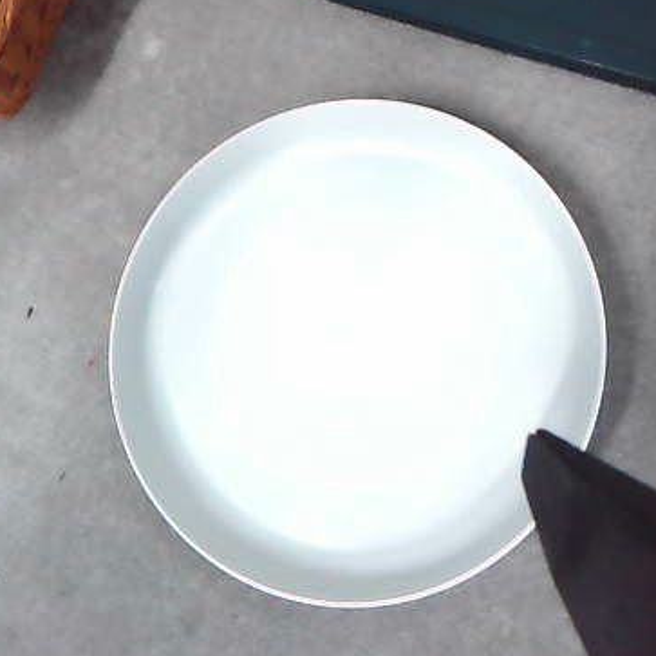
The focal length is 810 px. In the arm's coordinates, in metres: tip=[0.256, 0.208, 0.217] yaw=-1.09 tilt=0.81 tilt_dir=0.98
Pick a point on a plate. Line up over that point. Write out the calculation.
Plate: at (360, 302)
Going straight down, the gripper lands at: (464, 503)
Gap right in the picture ≈ -0.032 m
Gap up in the picture ≈ 0.074 m
Picture right, in the arm's axes = (cos(yaw), sin(yaw)) = (cos(-1.09), sin(-1.09)) = (0.462, -0.887)
Picture up, in the arm's axes = (-sin(yaw), cos(yaw)) = (0.887, 0.462)
Move = gap right * picture right + gap up * picture up = -0.032 * (0.462, -0.887) + 0.074 * (0.887, 0.462) = (0.051, 0.063) m
New position = tip + move = (0.256, 0.208) + (0.051, 0.063) = (0.307, 0.271) m
Distance to move = sqrt(0.051^2 + 0.063^2) = 0.081 m
Already lined up (within 0.02 m)? 0.081 >= 0.02, so no
